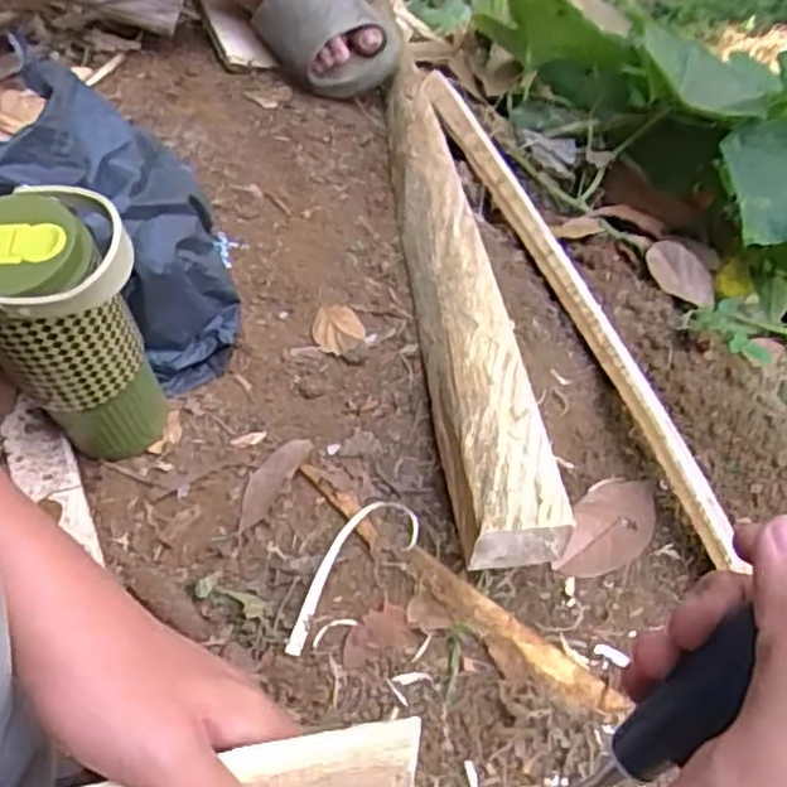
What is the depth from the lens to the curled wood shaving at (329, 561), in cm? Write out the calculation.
Edge pixels: (285, 644), (418, 518)
True size across the line of sight ≈ 12.4 cm
Apparent size = √((418 − 285)² + (644 − 518)²) = 183 px
Focal length ≈ 790 px
Distance = focal length × true size ÷ apparent size = 790 × 12.4 ÷ 183 = 53.5 cm
